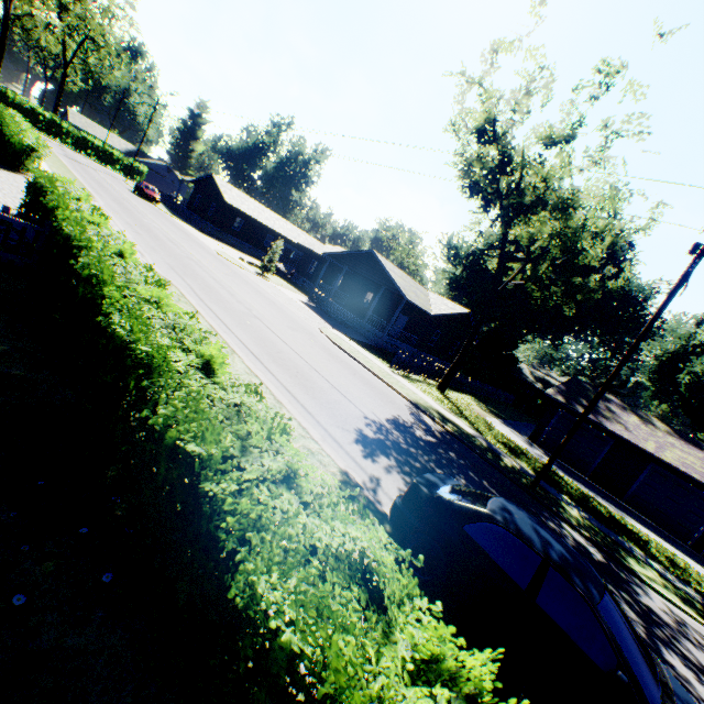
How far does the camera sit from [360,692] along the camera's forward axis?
1907 mm

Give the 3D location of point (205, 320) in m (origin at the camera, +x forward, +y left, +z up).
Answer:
(11.42, 4.77, 1.02)

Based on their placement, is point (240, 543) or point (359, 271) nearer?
point (240, 543)

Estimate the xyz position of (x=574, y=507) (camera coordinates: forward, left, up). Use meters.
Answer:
(14.15, -8.95, -6.26)

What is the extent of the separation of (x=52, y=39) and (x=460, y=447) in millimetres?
103789

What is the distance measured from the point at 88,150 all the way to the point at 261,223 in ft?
117

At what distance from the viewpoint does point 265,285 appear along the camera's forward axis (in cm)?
2697

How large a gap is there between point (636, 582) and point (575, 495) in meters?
6.42

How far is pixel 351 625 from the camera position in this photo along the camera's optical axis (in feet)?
6.64

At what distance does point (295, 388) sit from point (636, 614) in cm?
1012

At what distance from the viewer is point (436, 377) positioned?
26.9 meters

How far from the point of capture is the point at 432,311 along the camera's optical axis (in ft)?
102

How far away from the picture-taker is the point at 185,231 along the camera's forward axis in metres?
32.3

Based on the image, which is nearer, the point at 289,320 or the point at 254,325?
the point at 254,325

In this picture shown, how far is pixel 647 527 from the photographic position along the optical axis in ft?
61.0

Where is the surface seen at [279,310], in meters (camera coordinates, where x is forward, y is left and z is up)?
(20.56, 4.21, 2.41)

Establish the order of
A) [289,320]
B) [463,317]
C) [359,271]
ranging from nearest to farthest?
[289,320] → [359,271] → [463,317]

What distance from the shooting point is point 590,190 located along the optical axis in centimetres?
1822

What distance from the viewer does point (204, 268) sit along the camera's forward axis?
66.2ft

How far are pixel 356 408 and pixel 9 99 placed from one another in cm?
7156

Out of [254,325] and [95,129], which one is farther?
[95,129]

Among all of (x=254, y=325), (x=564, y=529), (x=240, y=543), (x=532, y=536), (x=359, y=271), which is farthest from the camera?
(x=359, y=271)

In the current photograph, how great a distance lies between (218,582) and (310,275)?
4165cm
